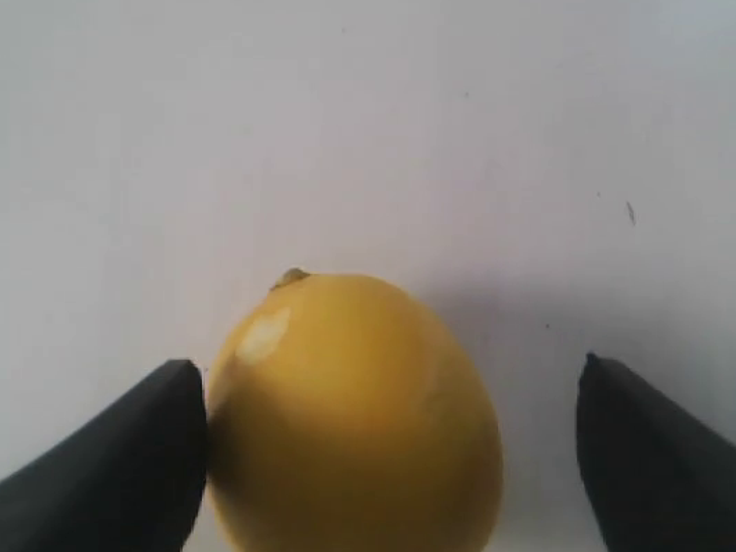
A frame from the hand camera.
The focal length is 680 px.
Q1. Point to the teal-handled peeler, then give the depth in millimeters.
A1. There isn't a teal-handled peeler in this view.

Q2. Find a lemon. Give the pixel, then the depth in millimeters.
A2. (360, 443), 111mm

